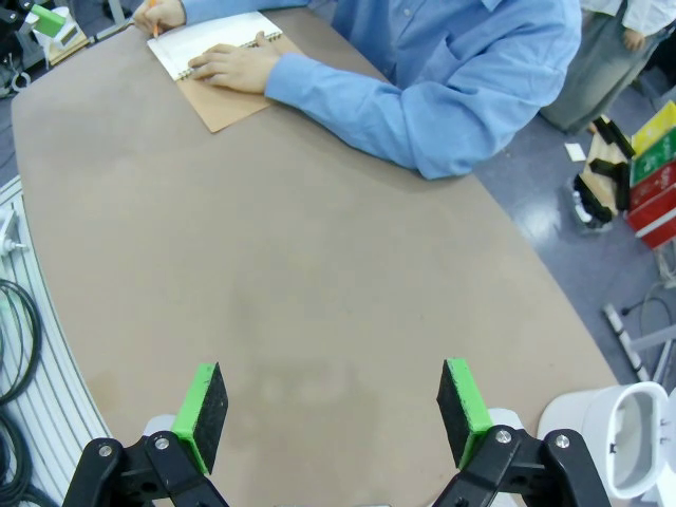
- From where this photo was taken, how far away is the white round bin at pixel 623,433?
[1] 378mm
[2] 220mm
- [1]
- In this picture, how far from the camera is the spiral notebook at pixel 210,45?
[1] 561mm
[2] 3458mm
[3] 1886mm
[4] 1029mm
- [1]
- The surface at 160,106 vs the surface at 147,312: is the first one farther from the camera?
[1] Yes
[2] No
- [1]
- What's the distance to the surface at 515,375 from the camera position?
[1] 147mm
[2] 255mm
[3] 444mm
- [3]
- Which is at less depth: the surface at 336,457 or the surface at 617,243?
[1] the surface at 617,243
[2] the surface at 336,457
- [2]
